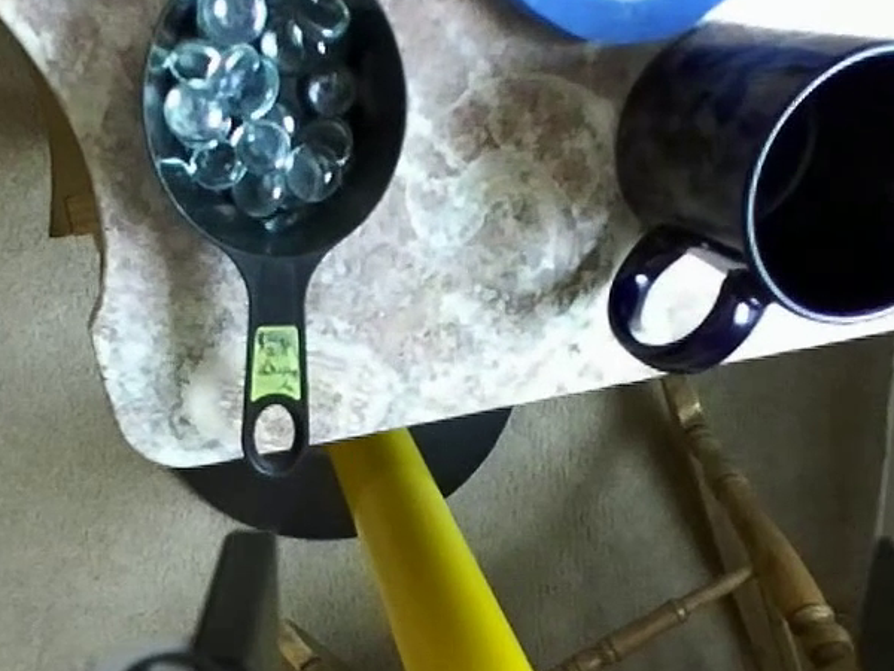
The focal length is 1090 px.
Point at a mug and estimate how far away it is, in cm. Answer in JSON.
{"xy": [698, 137], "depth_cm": 33.9}
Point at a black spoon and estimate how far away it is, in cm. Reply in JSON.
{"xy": [277, 288], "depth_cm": 35.5}
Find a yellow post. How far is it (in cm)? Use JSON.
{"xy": [444, 615], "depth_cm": 60.1}
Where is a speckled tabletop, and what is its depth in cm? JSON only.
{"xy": [473, 316], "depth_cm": 41.5}
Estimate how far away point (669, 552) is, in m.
1.162
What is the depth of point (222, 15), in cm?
33.5
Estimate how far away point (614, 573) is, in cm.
115.9
